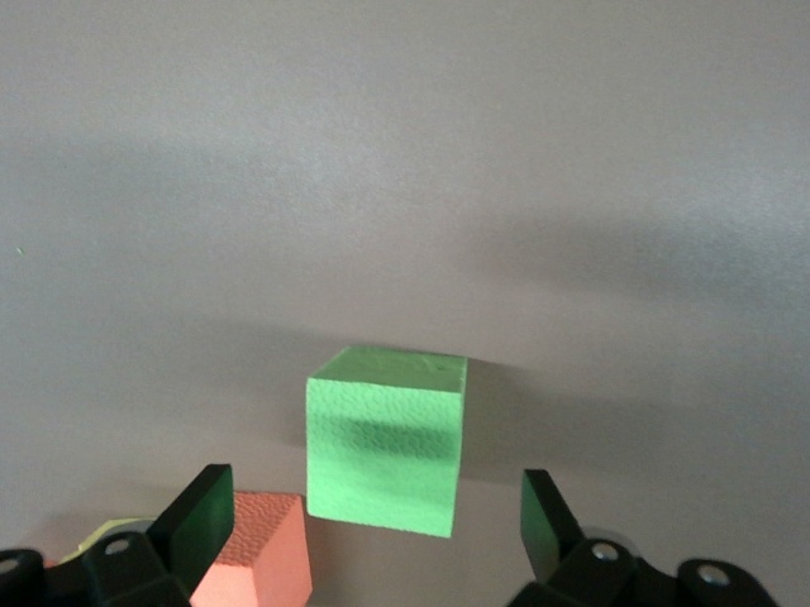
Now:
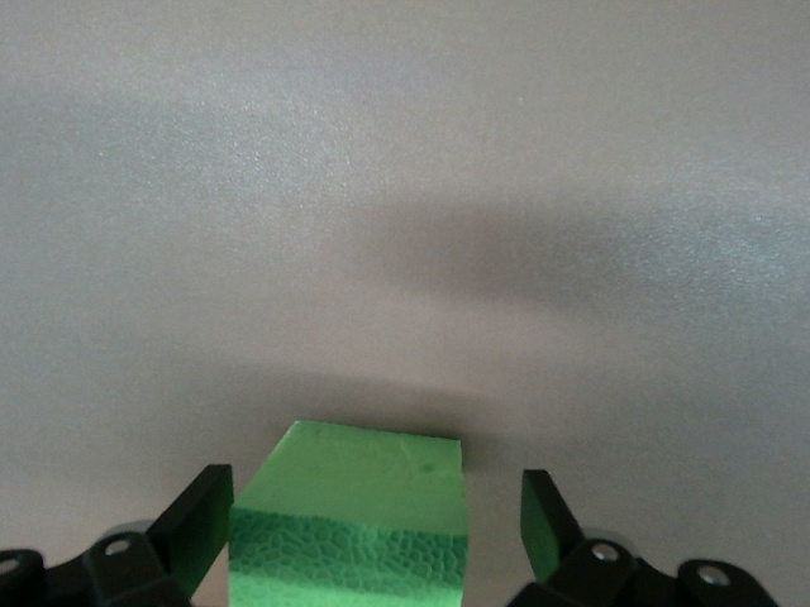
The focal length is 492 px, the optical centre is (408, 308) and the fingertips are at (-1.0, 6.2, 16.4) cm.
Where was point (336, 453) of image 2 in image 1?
[376, 360]
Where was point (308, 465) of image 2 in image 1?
[356, 365]
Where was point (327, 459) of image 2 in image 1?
[369, 362]
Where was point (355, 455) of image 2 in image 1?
[389, 361]
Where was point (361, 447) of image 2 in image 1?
[393, 358]
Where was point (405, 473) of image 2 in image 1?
[424, 370]
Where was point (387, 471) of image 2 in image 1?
[411, 368]
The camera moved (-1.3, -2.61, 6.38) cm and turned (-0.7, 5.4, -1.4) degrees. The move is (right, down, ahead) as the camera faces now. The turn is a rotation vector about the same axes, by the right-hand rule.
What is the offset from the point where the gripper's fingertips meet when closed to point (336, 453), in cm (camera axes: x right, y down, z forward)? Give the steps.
Match in image 1: (376, 360)
Lens distortion: small
Corrected for the turn = (376, 360) rotated by (0.7, -5.4, 1.4) degrees = (328, 353)
Shift in y = 353 − 453 = -100 px
Pixels from centre = 353 − 308 = 45 px
Depth = (focal length × move down − pixels from centre × move ahead) ÷ shift = (492 × (-2.61) − 45 × 6.38) ÷ (-100) = (-1284.12 − 287.1) ÷ (-100) = -1571.22 ÷ (-100) = 15.7 cm
Right of the camera = (x − centre x) × depth ÷ focal length = (336 − 408) × 15.7 ÷ 492 = -2.3 cm
Down from the camera = (y − centre y) × depth ÷ focal length = (453 − 308) × 15.7 ÷ 492 = 4.6 cm
Offset = (right, down, depth) − fingertips = (-2.3, 4.6, 15.7) − (-1.0, 6.2, 16.4) = (-1.3, -1.6, -0.7) cm
Would closing now pinch that exact spot? maybe
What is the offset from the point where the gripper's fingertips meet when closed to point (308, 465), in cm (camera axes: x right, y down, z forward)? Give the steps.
Match in image 1: (356, 365)
Lens distortion: small
Corrected for the turn = (356, 365) rotated by (0.7, -5.4, 1.4) degrees = (307, 358)
Shift in y = 358 − 465 = -107 px
Pixels from centre = 358 − 308 = 50 px
Depth = (focal length × move down − pixels from centre × move ahead) ÷ shift = (492 × (-2.61) − 50 × 6.38) ÷ (-107) = (-1284.12 − 319) ÷ (-107) = -1603.12 ÷ (-107) = 15.0 cm
Right of the camera = (x − centre x) × depth ÷ focal length = (308 − 408) × 15.0 ÷ 492 = -3.0 cm
Down from the camera = (y − centre y) × depth ÷ focal length = (465 − 308) × 15.0 ÷ 492 = 4.8 cm
Offset = (right, down, depth) − fingertips = (-3.0, 4.8, 15.0) − (-1.0, 6.2, 16.4) = (-2.0, -1.4, -1.4) cm
Would closing now pinch that exact spot? maybe
